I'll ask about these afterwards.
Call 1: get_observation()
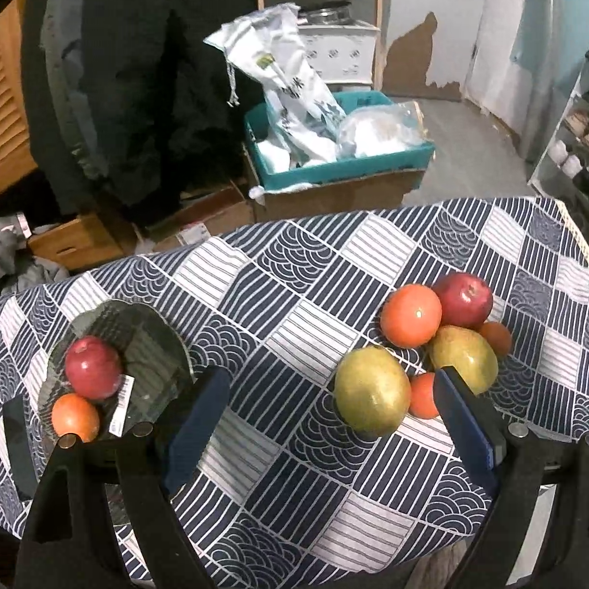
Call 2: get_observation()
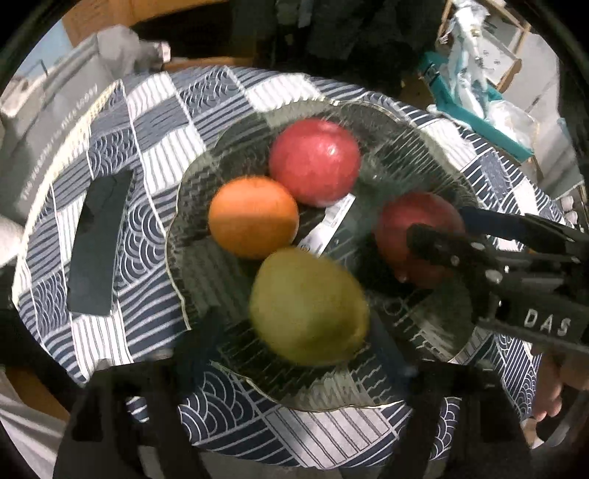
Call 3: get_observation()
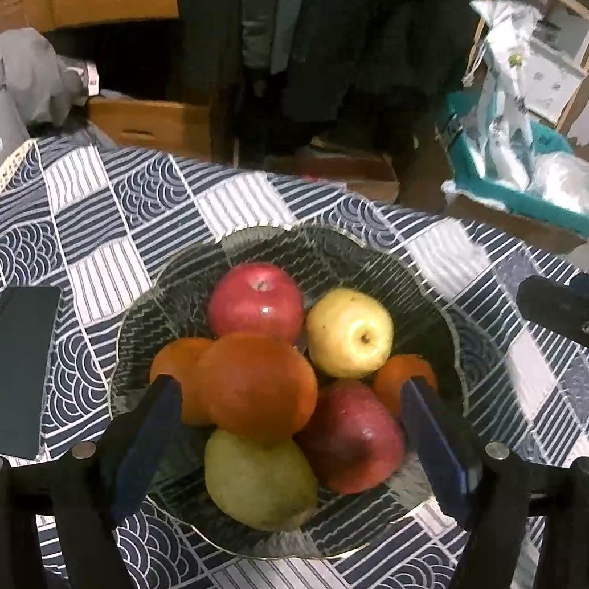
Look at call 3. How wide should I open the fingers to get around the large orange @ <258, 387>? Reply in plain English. Probably around 69 mm.
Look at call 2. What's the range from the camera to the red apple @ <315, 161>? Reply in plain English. I'd estimate 143 mm.
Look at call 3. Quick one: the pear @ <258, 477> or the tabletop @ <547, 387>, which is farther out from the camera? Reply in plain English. The tabletop is further.
